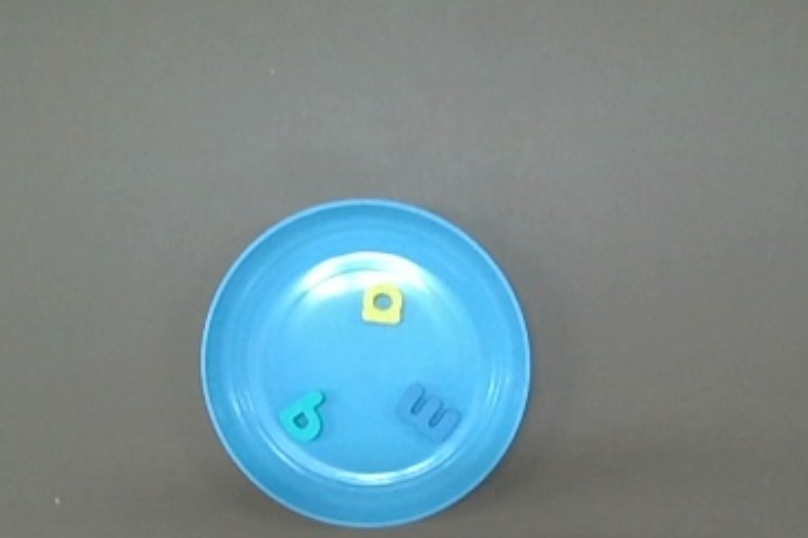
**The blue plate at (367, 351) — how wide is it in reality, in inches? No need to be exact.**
About 8 inches.

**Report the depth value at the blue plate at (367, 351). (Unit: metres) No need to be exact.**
Close to 0.53 metres.

